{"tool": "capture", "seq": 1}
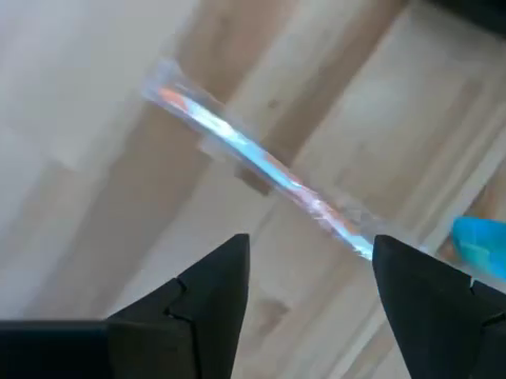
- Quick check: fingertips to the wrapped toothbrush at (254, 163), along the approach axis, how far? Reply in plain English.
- Around 7.1 centimetres to go.
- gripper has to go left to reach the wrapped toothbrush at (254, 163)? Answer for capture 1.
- yes
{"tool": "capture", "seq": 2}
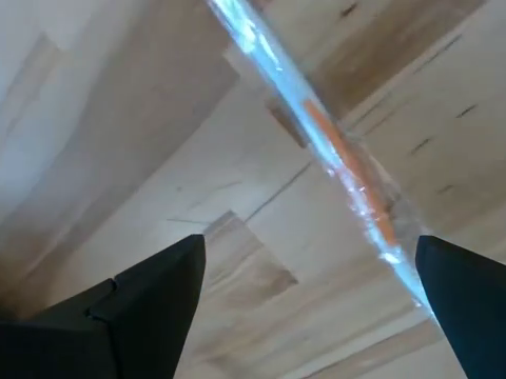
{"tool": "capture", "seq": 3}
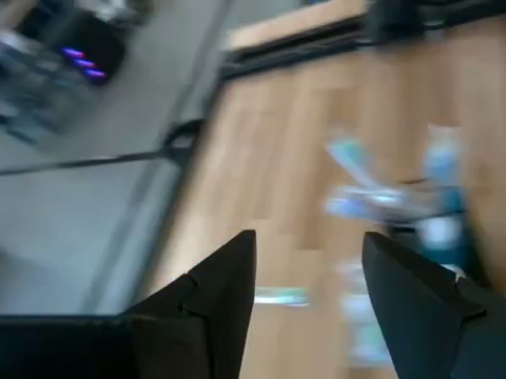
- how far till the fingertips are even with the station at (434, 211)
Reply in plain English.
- The station at (434, 211) is 16.1 centimetres ahead.
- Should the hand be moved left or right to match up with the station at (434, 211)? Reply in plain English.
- The station at (434, 211)? right.
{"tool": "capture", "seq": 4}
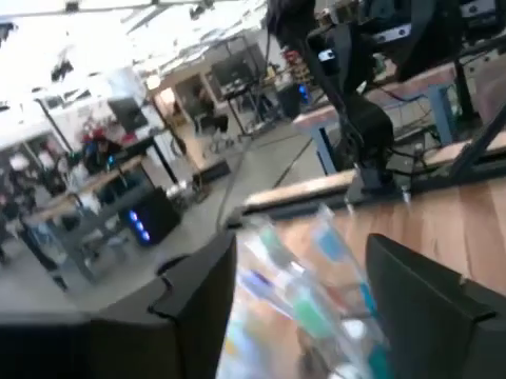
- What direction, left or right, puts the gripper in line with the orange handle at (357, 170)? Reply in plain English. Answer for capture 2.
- The answer is right.
